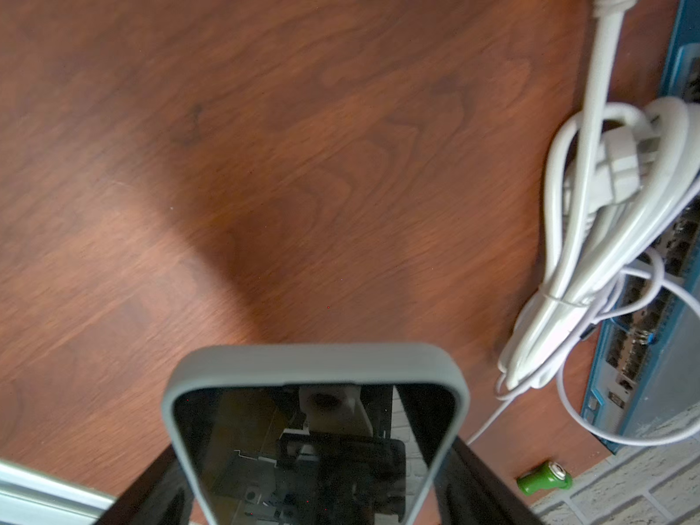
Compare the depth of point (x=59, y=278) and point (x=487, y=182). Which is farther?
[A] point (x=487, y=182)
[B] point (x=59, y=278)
[A]
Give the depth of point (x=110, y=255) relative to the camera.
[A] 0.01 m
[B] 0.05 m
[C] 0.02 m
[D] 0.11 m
[D]
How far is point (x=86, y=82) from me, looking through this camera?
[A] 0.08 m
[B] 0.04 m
[A]
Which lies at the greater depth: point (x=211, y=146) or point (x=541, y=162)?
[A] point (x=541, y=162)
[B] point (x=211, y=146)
[A]
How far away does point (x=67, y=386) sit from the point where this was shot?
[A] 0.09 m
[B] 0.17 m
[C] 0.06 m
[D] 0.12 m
[D]
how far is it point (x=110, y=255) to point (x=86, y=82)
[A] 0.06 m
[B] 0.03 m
[A]
